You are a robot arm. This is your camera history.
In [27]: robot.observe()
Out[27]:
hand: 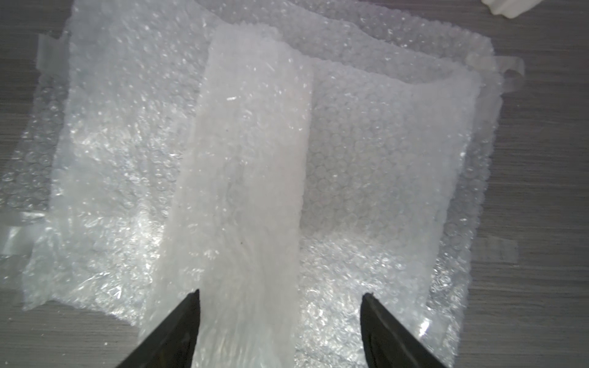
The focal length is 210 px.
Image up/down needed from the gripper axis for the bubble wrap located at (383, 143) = up
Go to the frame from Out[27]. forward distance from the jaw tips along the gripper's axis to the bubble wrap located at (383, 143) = 10.4 centimeters
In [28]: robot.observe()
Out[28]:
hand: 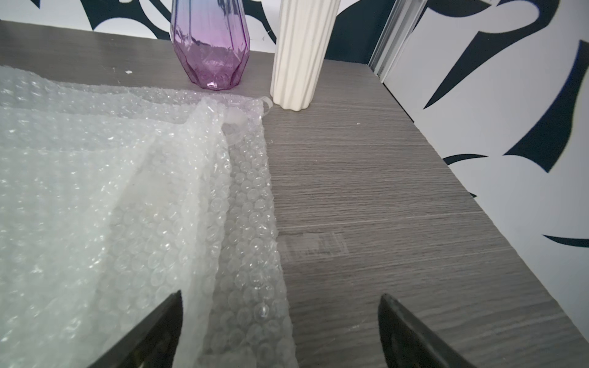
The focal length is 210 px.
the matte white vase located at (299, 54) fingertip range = 22.4 centimeters
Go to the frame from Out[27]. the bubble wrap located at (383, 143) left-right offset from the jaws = right 8.0 centimeters
